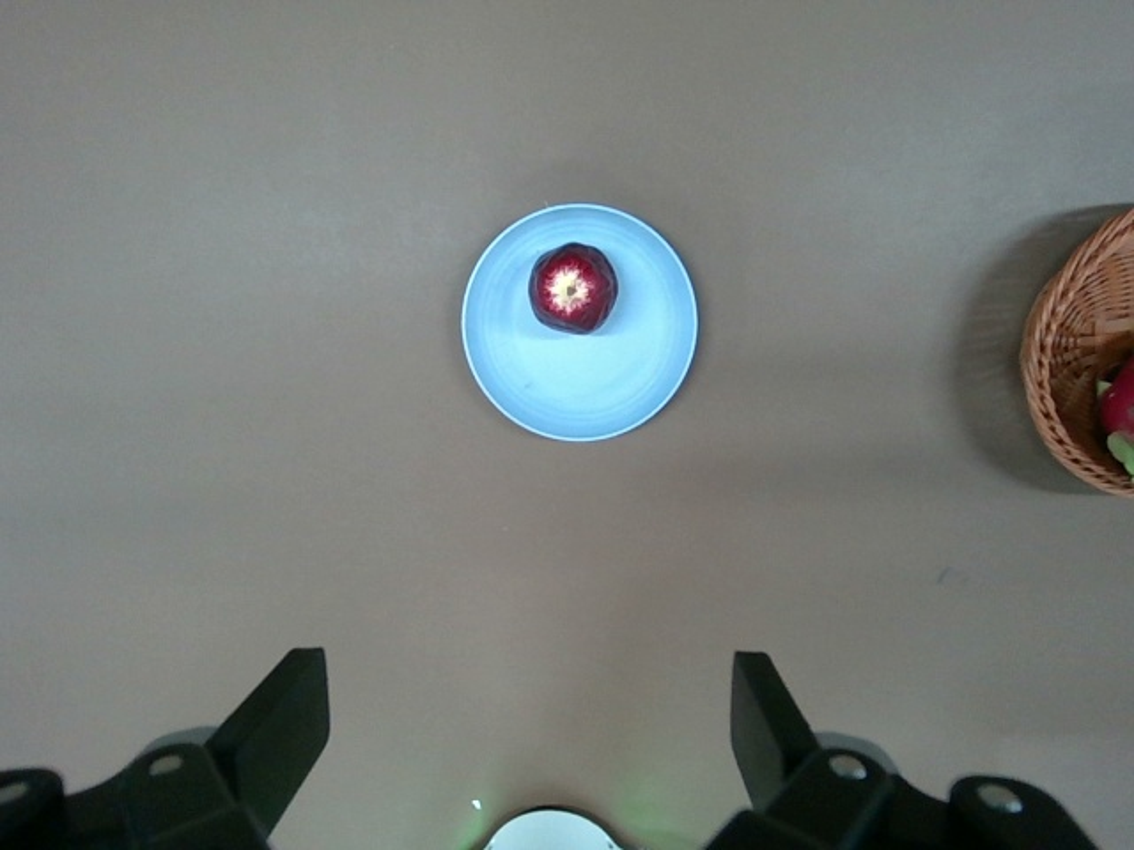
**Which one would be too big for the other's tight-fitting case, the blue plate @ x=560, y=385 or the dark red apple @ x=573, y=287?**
the blue plate

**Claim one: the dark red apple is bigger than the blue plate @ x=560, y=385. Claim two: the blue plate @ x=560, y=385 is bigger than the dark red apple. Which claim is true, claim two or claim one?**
claim two

